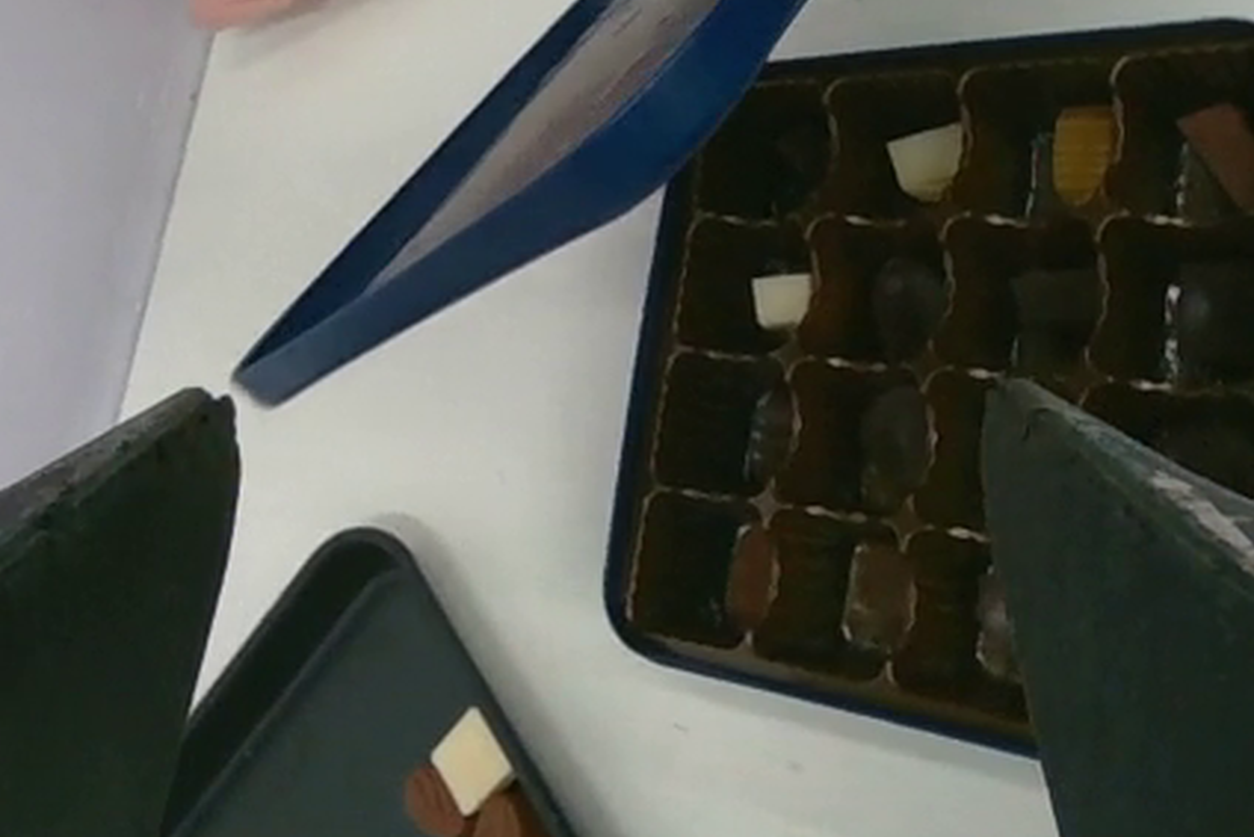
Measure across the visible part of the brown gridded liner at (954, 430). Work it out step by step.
Real size ≈ 18.1 cm
Edges: (912, 720), (1011, 44)
Size in pixels = √((1011 − 912)² + (720 − 44)²) = 683 px
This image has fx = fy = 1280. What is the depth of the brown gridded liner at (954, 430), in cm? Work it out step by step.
Distance from the camera = focal length × real size / size in pixels = 1280 × 18.1 / 683 = 33.9 cm
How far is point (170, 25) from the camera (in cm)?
71.6
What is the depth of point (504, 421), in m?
0.499
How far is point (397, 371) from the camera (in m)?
0.543
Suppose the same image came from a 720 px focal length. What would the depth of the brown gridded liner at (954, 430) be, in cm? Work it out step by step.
Distance from the camera = focal length × real size / size in pixels = 720 × 18.1 / 683 = 19.1 cm
